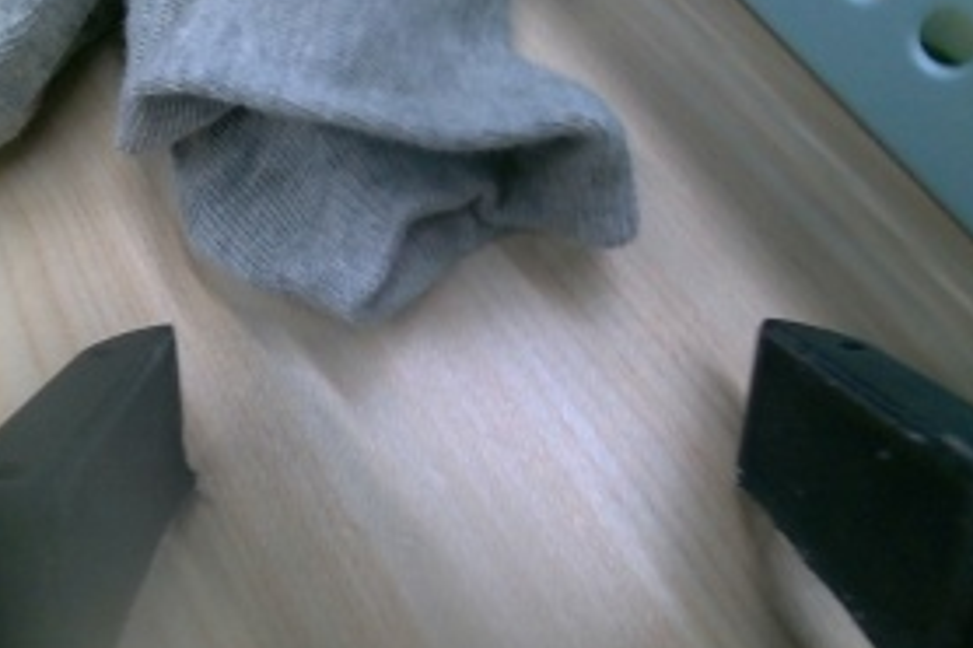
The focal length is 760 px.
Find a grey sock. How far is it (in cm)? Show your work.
Location: (351, 190)
Endpoints: (124, 110), (603, 110)
Span in the image = 603 - 124 = 479 px
Physical span: about 5.7 cm
Depth = focal length * physical span / span in the image = 760 * 5.7 / 479 = 9.0 cm
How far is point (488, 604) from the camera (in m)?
0.098
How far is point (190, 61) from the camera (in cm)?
8.7
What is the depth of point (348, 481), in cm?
10.4
